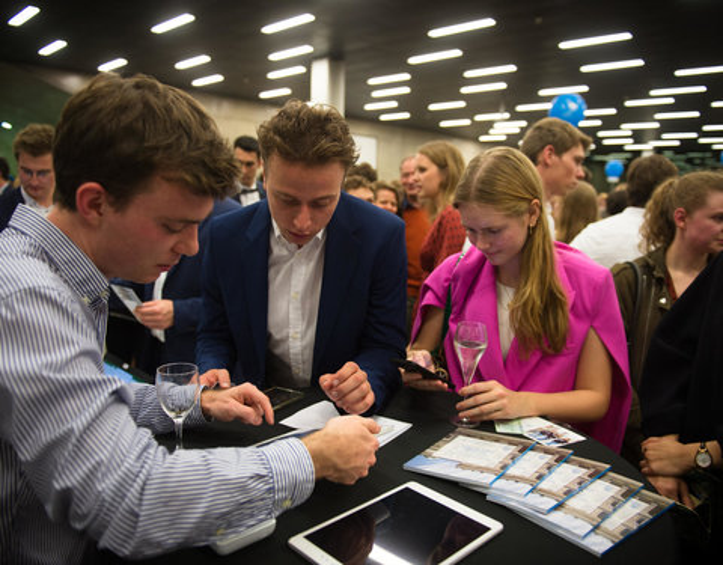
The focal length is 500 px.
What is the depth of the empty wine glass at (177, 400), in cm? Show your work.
Endpoints: (175, 362), (182, 448)
Physical size ≈ 21.5 cm
Size in pixels = √((182 − 175)² + (448 − 362)²) = 86 px
Depth = focal length × physical size ÷ size in pixels = 500 × 21.5 ÷ 86 = 125.0 cm
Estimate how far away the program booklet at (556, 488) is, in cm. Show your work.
Endpoints: (487, 497), (609, 466)
Physical size ≈ 28.8 cm
Size in pixels = √((609 − 487)² + (497 − 466)²) = 126 px
Depth = focal length × physical size ÷ size in pixels = 500 × 28.8 ÷ 126 = 114.3 cm
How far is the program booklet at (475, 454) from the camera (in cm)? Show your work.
Endpoints: (403, 468), (531, 442)
Physical size ≈ 33.3 cm
Size in pixels = √((531 − 403)² + (468 − 442)²) = 131 px
Depth = focal length × physical size ÷ size in pixels = 500 × 33.3 ÷ 131 = 127.1 cm
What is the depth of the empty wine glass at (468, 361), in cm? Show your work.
Endpoints: (469, 320), (469, 425)
Physical size ≈ 35.2 cm
Size in pixels = 425 − 320 = 105 px
Depth = focal length × physical size ÷ size in pixels = 500 × 35.2 ÷ 105 = 167.6 cm
